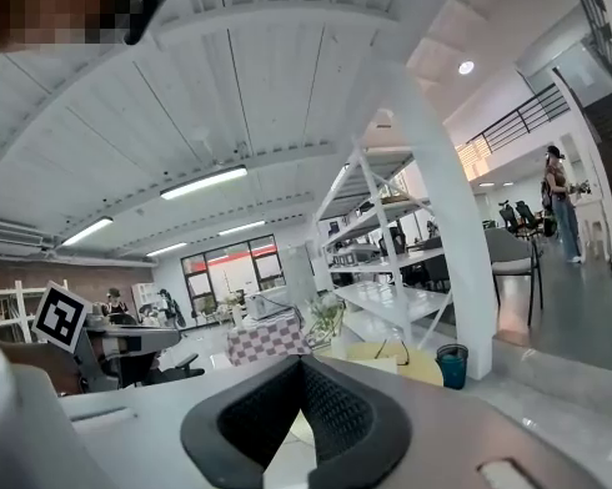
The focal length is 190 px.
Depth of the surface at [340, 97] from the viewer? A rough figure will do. Roughly 189 centimetres.
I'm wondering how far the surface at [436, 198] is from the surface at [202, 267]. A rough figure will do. The distance is about 498 centimetres.
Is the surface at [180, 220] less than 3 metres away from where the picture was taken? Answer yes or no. no
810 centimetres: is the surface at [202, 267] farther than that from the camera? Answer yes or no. no
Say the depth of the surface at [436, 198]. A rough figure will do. Maybe 120 centimetres.
